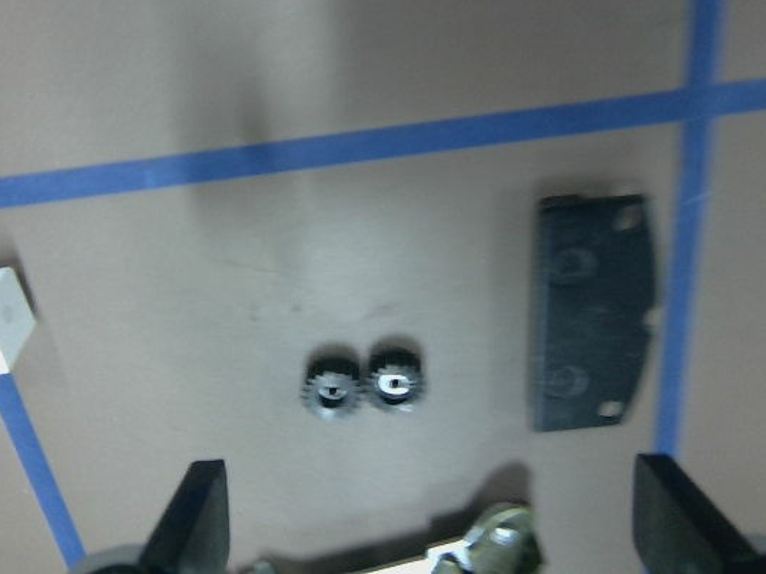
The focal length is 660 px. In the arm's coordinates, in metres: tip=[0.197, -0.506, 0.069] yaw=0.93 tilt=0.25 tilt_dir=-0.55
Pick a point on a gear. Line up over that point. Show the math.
Gear: pixel (331, 394)
Spot straight below the gripper: (405, 318)
Offset right in the image ≈ -0.028 m
Offset up in the image ≈ -0.028 m
Image right, in the arm's axes = (cos(yaw), sin(yaw)) = (cos(0.93), sin(0.93)) = (0.598, 0.802)
Image up, in the arm's axes = (-sin(yaw), cos(yaw)) = (-0.802, 0.598)
Move = offset right × image right + offset up × image up = -0.028 × (0.598, 0.802) + (-0.028) × (-0.802, 0.598) = (0.006, -0.039) m
Target = tip + move = (0.197, -0.506) + (0.006, -0.039) = (0.203, -0.545) m
Length of the move = √(0.006² + (-0.039)²) = 0.039 m
Lined up to begin with (within 0.02 m)? 0.039 ≥ 0.02, so no
